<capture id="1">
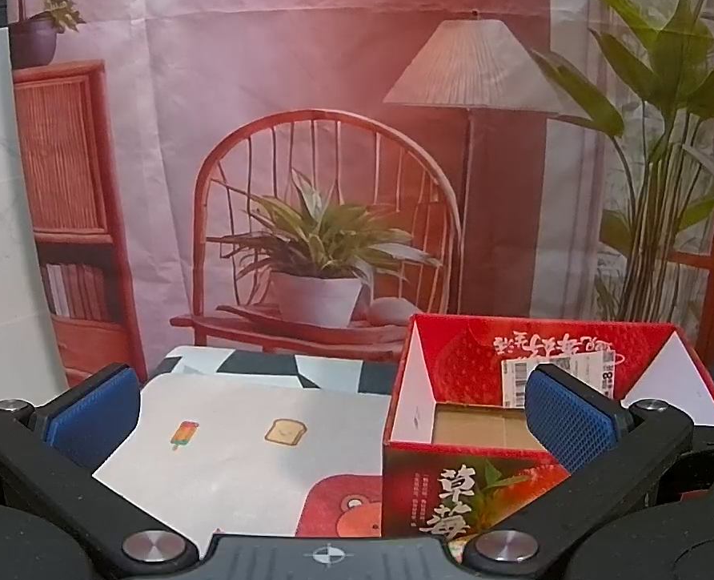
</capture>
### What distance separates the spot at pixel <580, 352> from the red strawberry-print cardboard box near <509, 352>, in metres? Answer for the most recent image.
0.081 m

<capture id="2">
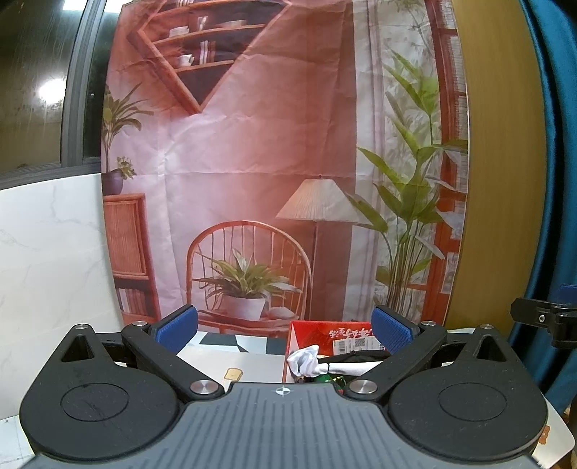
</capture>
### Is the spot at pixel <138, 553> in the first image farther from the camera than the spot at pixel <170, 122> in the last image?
no

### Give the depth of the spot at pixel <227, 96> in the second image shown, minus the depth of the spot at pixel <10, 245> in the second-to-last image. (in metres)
-0.419 m

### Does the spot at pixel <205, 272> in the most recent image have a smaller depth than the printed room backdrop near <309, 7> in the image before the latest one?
no

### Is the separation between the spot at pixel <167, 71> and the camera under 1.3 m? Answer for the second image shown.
yes

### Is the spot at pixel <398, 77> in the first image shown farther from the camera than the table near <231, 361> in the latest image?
yes

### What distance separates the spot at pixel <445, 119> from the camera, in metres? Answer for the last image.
0.630 m

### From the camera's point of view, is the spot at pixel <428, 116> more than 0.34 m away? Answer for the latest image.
yes

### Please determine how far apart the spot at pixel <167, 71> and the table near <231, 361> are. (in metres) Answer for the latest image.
0.860 m

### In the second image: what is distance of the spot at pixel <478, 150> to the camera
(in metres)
0.634 m

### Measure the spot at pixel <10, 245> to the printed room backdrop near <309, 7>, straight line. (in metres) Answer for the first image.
0.810 m

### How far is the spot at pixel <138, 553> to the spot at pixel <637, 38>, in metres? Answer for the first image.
0.806 m

